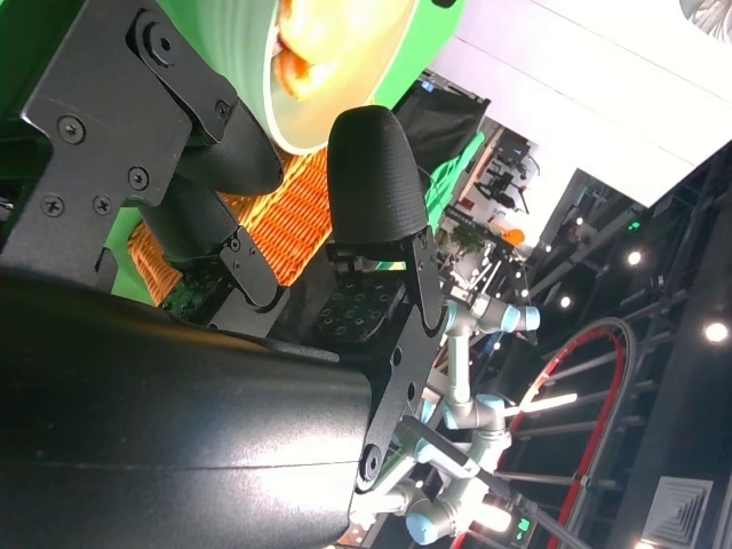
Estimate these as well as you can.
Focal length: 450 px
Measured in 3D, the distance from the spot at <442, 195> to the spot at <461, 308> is 39.9 cm.
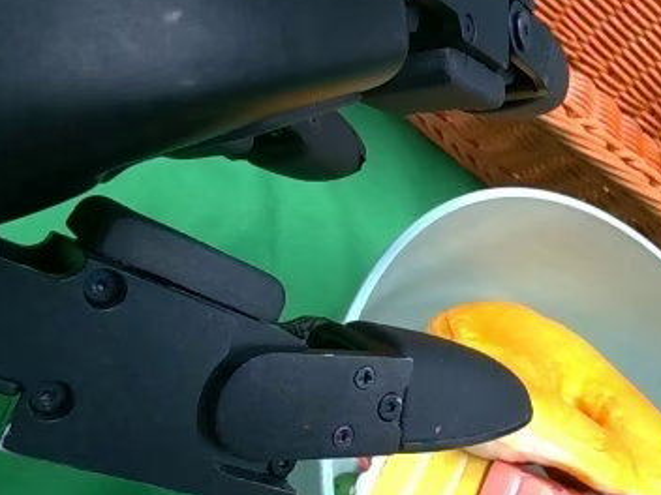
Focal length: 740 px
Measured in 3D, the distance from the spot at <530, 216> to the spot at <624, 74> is 21.2 cm.
